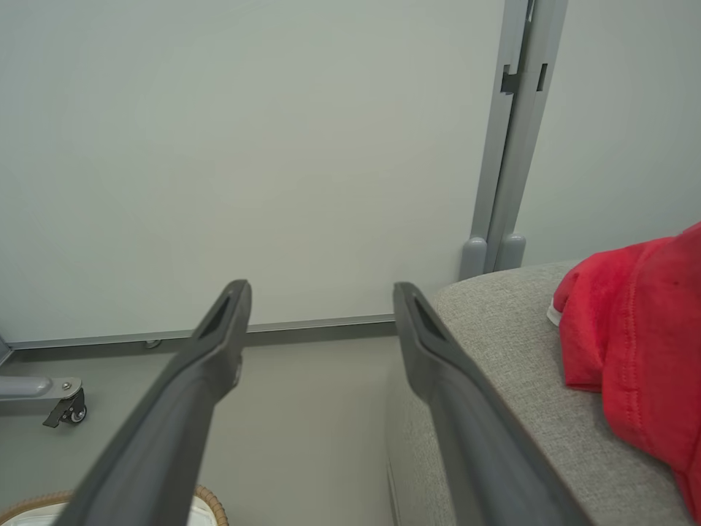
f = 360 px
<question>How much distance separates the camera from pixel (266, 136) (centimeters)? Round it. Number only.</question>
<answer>51</answer>
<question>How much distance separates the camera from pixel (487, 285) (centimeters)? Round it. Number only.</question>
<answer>37</answer>
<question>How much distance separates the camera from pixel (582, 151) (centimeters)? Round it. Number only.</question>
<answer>58</answer>
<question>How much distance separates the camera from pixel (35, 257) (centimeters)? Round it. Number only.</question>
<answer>56</answer>
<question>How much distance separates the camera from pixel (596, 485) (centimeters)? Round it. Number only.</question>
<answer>20</answer>
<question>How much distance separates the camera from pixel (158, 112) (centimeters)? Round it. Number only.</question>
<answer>47</answer>
